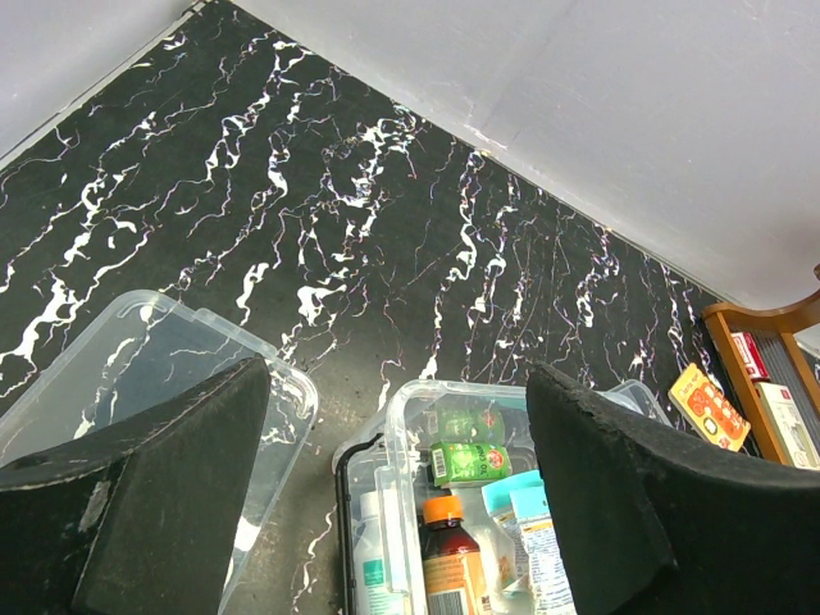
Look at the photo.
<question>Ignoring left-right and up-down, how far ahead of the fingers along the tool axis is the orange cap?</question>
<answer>Around 4.4 centimetres</answer>
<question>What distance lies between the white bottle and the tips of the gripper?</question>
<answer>Around 22.9 centimetres</answer>
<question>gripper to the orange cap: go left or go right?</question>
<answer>Right</answer>
